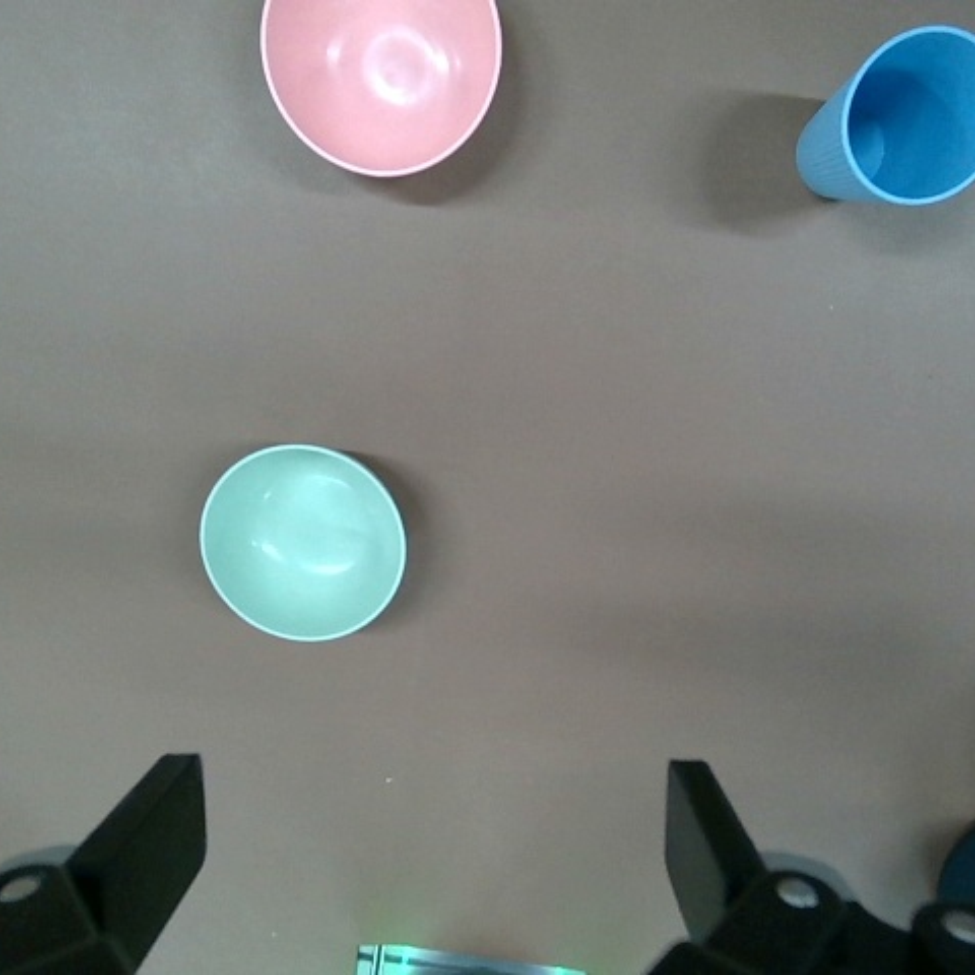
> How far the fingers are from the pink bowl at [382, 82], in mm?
444
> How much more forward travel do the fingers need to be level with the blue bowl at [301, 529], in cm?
39.8
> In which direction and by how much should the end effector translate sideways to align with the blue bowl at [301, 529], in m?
left by 0.123
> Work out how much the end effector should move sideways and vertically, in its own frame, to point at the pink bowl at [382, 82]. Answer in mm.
left by 54; up by 271
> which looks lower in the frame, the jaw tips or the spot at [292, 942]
the spot at [292, 942]
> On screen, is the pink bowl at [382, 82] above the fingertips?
yes
